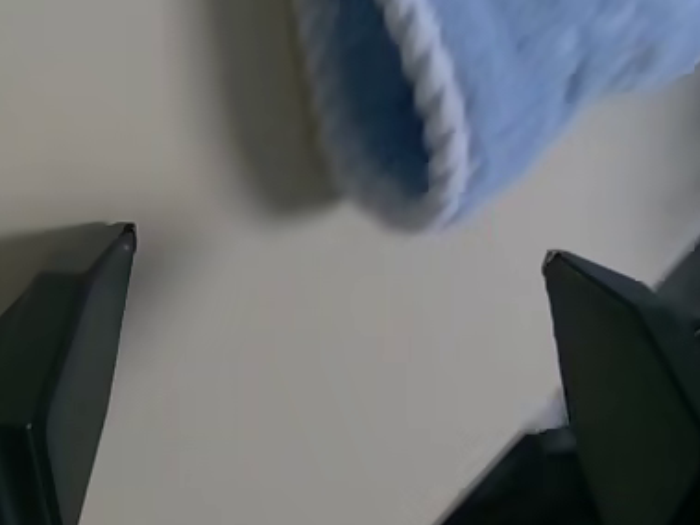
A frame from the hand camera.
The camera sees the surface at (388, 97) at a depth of 6 inches.
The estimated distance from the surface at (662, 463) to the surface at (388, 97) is 4 inches.
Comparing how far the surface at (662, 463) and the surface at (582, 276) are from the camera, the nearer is the surface at (662, 463).
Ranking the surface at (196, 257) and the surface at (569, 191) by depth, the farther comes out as the surface at (569, 191).
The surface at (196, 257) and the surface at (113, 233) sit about 1 inch from each other.
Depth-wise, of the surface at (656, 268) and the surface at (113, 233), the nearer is the surface at (113, 233).
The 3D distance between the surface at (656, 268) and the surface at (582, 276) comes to 9 inches.
